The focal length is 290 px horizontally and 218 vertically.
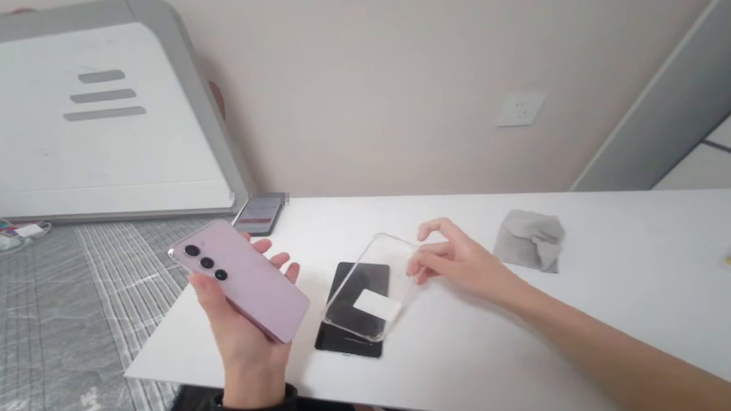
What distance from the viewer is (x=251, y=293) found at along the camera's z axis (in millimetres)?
210

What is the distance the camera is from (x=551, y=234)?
44.2cm

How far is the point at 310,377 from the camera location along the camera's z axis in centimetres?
24.6

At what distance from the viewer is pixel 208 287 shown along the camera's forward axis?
175 millimetres

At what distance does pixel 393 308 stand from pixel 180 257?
22.6 cm

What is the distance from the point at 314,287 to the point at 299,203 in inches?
11.46

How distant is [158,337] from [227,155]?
0.594 meters

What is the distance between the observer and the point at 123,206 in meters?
0.778

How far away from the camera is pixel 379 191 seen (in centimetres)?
95.3

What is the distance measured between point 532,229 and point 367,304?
30.7 cm

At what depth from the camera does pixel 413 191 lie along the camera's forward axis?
36.56 inches

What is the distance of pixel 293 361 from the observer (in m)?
0.259

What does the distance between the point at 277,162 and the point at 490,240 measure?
0.738m

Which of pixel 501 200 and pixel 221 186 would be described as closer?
pixel 501 200

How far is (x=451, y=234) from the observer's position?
322 millimetres

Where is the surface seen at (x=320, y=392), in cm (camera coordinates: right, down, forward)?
(-4.1, 24.0, 23.5)

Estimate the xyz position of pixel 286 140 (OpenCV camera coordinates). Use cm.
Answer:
(-25.9, -27.2, 95.9)

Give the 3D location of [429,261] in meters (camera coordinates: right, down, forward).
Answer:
(0.069, 0.082, 0.315)

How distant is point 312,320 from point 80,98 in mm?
811
